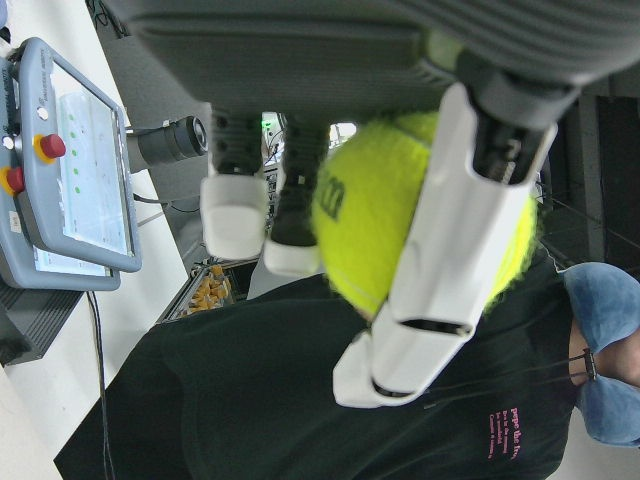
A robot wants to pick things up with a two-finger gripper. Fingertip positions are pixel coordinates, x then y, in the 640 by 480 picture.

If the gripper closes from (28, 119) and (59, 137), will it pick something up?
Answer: No

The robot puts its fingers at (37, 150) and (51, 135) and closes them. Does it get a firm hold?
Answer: Yes

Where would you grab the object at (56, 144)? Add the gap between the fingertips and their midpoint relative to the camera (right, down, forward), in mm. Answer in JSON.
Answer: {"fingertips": [[30, 122], [63, 171]], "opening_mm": 67, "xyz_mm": [-307, -101, 518]}

